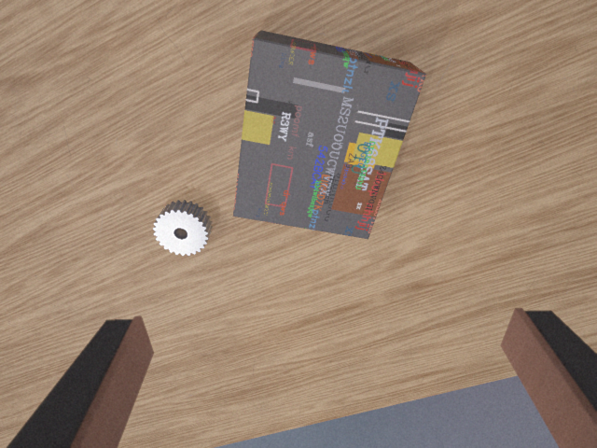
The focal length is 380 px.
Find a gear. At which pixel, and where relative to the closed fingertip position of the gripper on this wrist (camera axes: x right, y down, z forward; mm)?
(185,219), offset (-89, -32, 168)

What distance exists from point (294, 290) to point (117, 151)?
17.5cm

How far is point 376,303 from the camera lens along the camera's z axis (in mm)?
331

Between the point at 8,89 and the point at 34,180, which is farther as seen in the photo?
the point at 34,180

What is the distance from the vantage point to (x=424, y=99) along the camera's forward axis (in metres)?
0.237

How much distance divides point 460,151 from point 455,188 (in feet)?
0.091

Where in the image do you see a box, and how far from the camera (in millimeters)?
(321, 133), 210 millimeters

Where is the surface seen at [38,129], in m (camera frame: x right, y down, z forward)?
(-0.174, -0.064, 0.252)

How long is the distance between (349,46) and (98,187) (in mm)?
200

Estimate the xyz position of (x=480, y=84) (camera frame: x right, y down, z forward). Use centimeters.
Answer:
(11.2, -8.6, 23.1)

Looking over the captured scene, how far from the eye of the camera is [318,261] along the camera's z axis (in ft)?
1.008

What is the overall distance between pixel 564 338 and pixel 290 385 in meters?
0.348

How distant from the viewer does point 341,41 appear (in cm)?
22.0

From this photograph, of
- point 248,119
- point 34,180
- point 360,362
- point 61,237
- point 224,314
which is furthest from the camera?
point 360,362

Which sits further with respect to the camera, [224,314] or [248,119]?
[224,314]

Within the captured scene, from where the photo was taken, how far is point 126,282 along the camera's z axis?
32.3cm

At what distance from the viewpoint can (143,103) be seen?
0.241 metres

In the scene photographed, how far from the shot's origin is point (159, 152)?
259 mm

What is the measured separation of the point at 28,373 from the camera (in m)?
0.394
